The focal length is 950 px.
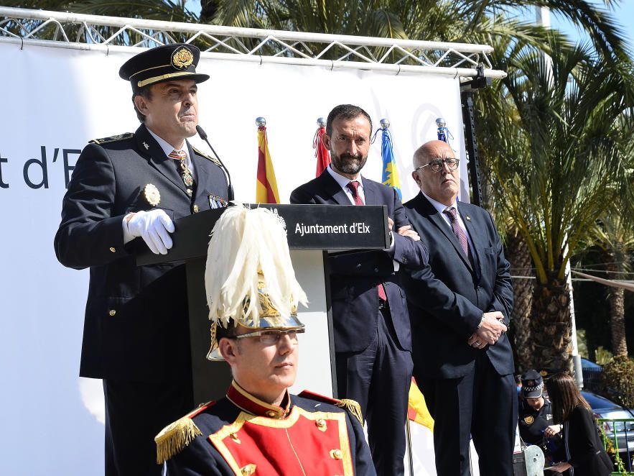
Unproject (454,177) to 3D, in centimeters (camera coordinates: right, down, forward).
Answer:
(69, -31, 480)

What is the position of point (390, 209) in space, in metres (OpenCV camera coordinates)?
(0.33, -0.13, 4.23)

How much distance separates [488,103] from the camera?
11810 mm

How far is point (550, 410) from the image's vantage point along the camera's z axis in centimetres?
780

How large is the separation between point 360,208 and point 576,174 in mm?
8805

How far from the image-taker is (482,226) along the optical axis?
491cm

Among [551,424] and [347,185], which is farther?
[551,424]

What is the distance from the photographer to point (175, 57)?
3.36m

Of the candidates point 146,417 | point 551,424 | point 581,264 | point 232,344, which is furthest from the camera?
point 581,264

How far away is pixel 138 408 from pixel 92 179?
0.81 meters

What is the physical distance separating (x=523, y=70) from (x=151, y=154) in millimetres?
8815

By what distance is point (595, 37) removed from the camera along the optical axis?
1140 cm

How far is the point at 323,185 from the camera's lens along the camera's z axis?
13.9ft

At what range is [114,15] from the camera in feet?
36.0

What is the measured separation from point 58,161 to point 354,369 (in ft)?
9.08

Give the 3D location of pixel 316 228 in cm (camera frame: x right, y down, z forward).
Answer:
(0, -3, 291)

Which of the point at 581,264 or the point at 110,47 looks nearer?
the point at 110,47

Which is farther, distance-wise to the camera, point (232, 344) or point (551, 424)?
point (551, 424)

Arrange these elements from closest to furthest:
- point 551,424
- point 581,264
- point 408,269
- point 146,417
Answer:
point 146,417
point 408,269
point 551,424
point 581,264

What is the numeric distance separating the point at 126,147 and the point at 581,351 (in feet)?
105

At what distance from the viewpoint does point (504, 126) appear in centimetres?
1189

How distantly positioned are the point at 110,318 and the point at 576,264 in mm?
26916

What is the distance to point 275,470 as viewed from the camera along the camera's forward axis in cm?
246
